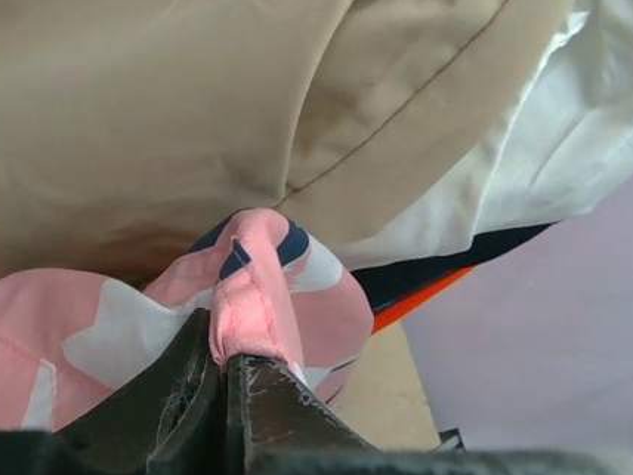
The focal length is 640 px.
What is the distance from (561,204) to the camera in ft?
0.753

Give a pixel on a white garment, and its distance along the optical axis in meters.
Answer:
(632, 45), 0.215 meters

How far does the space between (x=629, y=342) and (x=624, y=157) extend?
675 millimetres

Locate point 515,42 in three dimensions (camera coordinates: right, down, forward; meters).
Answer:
(0.053, -0.052, 0.173)

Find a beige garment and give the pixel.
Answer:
(142, 45)

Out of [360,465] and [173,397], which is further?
[173,397]

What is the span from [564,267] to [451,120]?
0.723m

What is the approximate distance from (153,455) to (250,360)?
0.042 meters

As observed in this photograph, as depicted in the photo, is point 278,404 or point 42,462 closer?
point 42,462

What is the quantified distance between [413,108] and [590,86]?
80mm

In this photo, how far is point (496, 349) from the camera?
2.918 feet

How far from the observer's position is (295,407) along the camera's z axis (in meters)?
0.086

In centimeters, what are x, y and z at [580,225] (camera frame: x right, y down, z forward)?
(33.2, -1.6, 83.4)

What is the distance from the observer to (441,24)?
172mm

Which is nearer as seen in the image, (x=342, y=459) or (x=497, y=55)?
(x=342, y=459)

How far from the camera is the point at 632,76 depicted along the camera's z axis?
21.7cm

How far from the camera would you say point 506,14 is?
17.1 cm

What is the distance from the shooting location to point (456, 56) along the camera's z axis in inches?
6.94

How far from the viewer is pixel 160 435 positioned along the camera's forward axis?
0.075m
